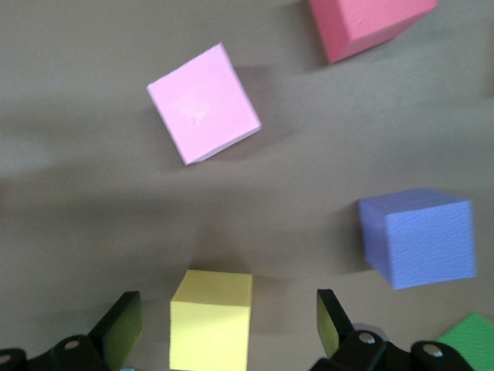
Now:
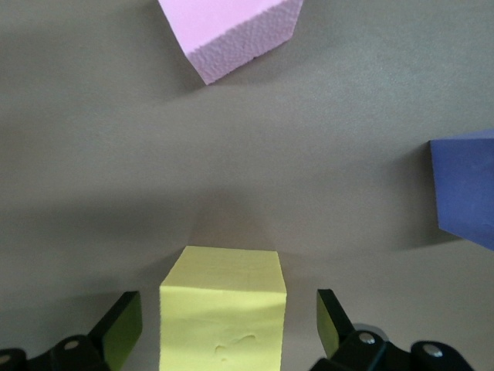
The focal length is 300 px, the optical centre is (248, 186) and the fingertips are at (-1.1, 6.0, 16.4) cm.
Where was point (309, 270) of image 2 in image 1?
[275, 287]
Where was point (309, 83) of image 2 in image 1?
[272, 160]
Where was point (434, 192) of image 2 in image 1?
[361, 235]
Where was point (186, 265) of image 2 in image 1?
[188, 285]
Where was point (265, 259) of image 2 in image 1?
[242, 280]
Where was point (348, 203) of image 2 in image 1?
[302, 241]
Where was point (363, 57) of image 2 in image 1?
[309, 143]
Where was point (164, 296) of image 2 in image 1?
[173, 308]
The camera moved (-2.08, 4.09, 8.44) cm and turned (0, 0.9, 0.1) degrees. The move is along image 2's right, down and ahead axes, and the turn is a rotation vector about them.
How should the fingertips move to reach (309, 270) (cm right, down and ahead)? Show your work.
Match in image 1: (275, 287)
Lens distortion: small
Corrected for the turn = (275, 287) rotated by (0, -0.9, -0.1) degrees = (270, 287)
Shift in x = 270 - 309 = -39 px
Pixels from centre = 270 - 248 = 22 px
Depth = (focal length * move right - pixels from centre * move ahead) / shift = (300 * (-2.08) - 22 * 8.44) / (-39) = (-624 - 185.68) / (-39) = -809.68 / (-39) = 20.8 cm
Right of the camera = (x - centre x) * depth / focal length = (309 - 248) * 20.8 / 300 = 4.2 cm
Down from the camera = (y - centre y) * depth / focal length = (270 - 186) * 20.8 / 300 = 5.8 cm
From the fingertips = (right, down, depth) - fingertips = (4.2, 5.8, 20.8) - (-1.1, 6.0, 16.4) = (5.3, -0.2, 4.4) cm
Between the fingers? no
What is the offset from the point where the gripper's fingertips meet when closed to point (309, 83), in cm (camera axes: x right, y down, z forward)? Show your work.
Match in image 1: (272, 160)
Lens distortion: small
Corrected for the turn = (272, 160) rotated by (0, -0.9, -0.1) degrees = (267, 160)
Shift in y = 160 - 83 = 77 px
Pixels from centre = 160 - 186 = -26 px
Depth = (focal length * move down - pixels from centre * move ahead) / shift = (300 * 4.09 - (-26) * 8.44) / 77 = (1227 - (-219.44)) / 77 = 1446.44 / 77 = 18.8 cm
Right of the camera = (x - centre x) * depth / focal length = (309 - 248) * 18.8 / 300 = 3.8 cm
Down from the camera = (y - centre y) * depth / focal length = (83 - 186) * 18.8 / 300 = -6.5 cm
From the fingertips = (right, down, depth) - fingertips = (3.8, -6.5, 18.8) - (-1.1, 6.0, 16.4) = (4.9, -12.5, 2.4) cm
Between the fingers? no
